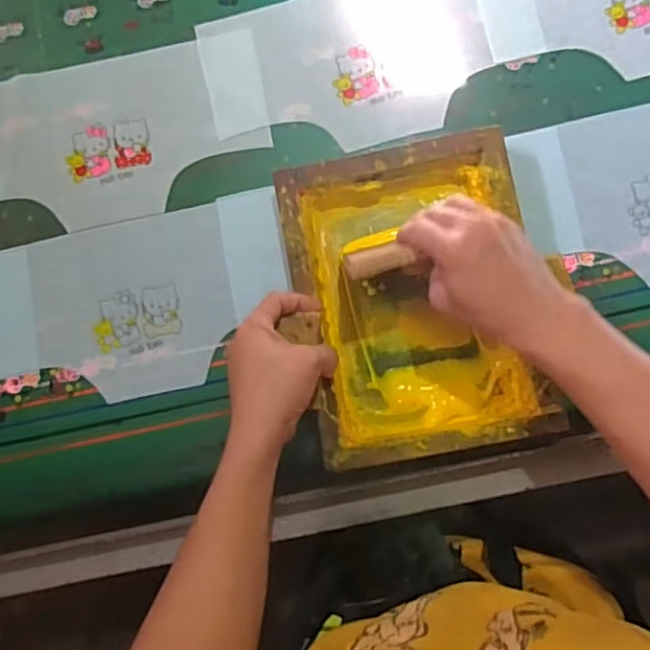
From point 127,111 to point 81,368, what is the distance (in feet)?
0.84

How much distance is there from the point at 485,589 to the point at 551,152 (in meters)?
0.39

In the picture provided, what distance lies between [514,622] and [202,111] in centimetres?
51.6

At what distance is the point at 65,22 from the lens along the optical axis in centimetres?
65.0

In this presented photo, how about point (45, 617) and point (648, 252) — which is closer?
point (648, 252)

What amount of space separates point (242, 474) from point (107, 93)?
1.354 ft

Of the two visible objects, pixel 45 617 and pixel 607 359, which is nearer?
pixel 607 359

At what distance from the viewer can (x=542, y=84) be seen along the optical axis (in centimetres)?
61.6

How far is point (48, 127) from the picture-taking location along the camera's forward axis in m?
0.63

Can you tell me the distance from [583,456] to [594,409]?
0.15 meters

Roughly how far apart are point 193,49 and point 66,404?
0.37 m

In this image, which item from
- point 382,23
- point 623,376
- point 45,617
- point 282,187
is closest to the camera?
point 623,376

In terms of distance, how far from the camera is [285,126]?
619 mm

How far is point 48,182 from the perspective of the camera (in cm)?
62.8

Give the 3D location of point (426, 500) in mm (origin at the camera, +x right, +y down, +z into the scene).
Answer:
(90, 156, 570)

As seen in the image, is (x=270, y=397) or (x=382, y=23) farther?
(x=382, y=23)

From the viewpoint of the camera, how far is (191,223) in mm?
611

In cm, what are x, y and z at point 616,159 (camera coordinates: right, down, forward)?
(26.8, -15.2, 59.0)

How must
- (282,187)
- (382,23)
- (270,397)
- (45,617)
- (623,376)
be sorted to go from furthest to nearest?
(45,617) → (382,23) → (282,187) → (270,397) → (623,376)

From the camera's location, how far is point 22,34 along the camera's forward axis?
0.65 metres

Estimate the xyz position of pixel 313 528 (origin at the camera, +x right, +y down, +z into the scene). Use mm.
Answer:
(-10, 181, 572)

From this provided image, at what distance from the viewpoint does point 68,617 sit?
1530 millimetres

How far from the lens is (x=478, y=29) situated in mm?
619
